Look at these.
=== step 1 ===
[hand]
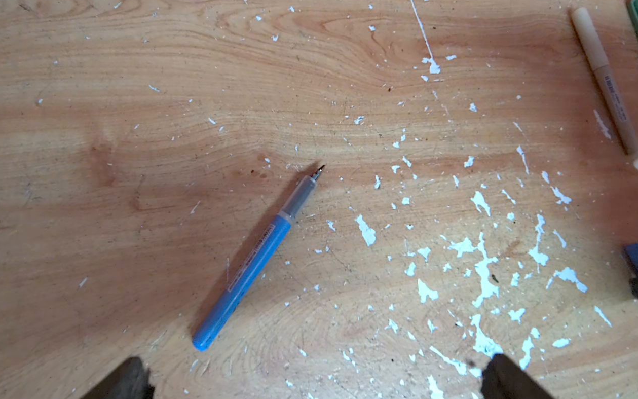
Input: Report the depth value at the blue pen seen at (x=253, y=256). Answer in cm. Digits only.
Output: 19.9
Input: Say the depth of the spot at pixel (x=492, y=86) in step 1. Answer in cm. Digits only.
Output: 28.6
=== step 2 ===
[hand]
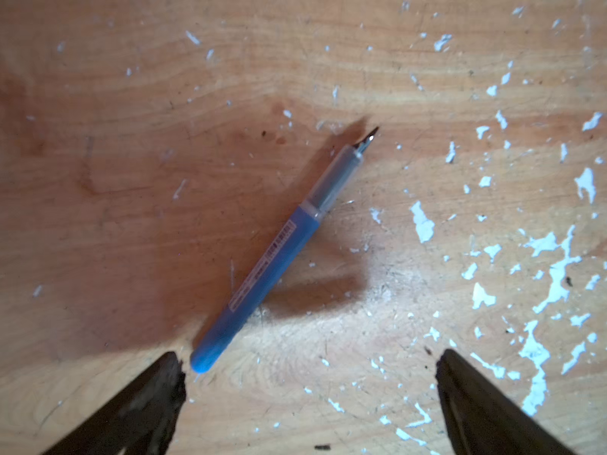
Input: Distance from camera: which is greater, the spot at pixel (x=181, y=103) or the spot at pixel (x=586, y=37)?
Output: spot at pixel (x=586, y=37)
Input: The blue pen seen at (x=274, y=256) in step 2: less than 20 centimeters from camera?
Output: Yep.
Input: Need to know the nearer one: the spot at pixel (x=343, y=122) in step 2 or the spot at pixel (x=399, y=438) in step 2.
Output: spot at pixel (x=343, y=122) in step 2
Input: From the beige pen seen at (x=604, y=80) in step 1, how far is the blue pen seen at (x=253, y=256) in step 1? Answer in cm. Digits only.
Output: 34.9
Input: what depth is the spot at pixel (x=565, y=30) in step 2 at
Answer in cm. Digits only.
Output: 11.5
